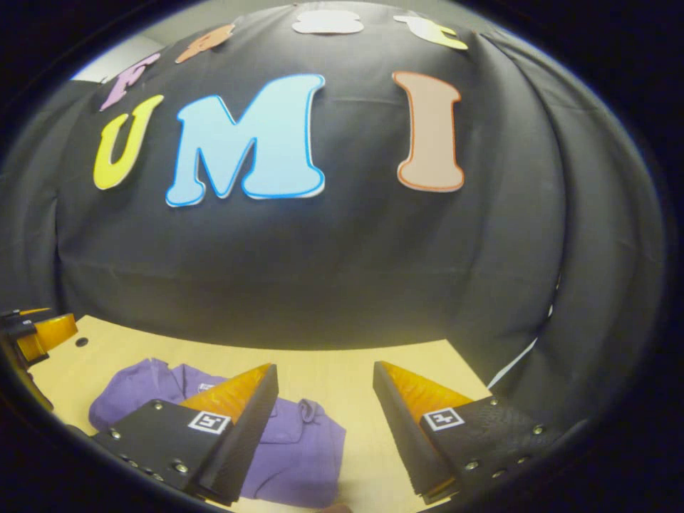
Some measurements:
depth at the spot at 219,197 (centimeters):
37
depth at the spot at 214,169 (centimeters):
36
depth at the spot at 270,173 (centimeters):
36
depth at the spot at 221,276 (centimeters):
41
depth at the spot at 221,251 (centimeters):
40
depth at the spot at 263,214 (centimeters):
39
